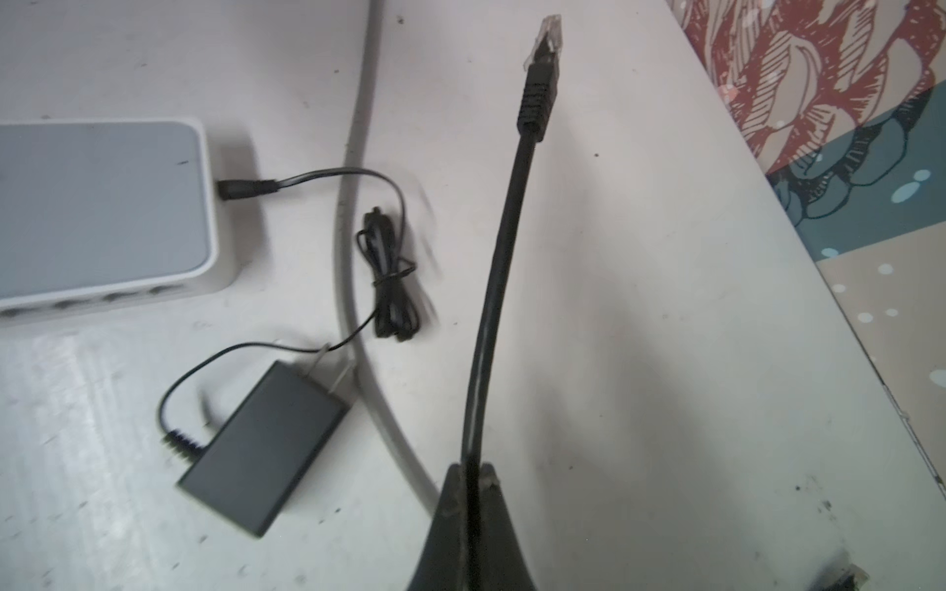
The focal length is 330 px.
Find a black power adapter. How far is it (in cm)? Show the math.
Location: (244, 475)
Endpoints: (227, 421), (304, 473)
Size in the image = sqrt((304 - 227)**2 + (473 - 421)**2) = 93 px
Real size ~ 3.3 cm
Depth = focal length * real size / size in the image = 330 * 3.3 / 93 = 11.7 cm
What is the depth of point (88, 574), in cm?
12.0
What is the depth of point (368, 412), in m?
0.16
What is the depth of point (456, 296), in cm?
18.4
